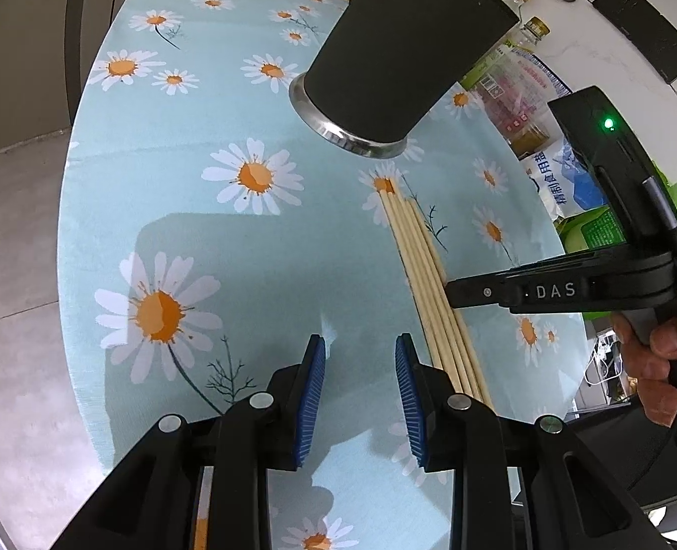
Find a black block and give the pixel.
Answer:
(645, 28)

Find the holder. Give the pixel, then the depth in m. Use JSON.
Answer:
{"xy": [401, 58], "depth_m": 0.161}

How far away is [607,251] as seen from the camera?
10.2 centimetres

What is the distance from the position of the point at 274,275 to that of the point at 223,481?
4.50 inches

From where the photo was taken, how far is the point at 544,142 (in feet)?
1.07

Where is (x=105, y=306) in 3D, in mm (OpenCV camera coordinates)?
(-106, 15, 109)

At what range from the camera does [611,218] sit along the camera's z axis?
10.91 inches

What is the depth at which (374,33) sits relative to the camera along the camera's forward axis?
0.505ft

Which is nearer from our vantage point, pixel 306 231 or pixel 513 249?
pixel 306 231

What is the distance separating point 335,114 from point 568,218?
0.34 metres

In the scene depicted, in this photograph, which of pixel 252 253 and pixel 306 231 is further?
pixel 306 231

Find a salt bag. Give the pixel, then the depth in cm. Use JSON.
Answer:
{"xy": [565, 173], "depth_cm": 29.7}

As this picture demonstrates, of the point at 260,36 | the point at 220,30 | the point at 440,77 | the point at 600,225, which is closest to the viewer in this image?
the point at 440,77

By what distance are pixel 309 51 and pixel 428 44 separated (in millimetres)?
184

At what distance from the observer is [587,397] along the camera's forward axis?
4.249 feet

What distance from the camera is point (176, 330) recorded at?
123mm

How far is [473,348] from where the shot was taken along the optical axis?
0.660 feet

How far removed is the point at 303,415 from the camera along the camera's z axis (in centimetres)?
8.0

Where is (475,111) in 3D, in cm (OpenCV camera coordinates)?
(18.5, -22.4, 34.9)

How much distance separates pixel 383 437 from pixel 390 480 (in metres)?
0.03
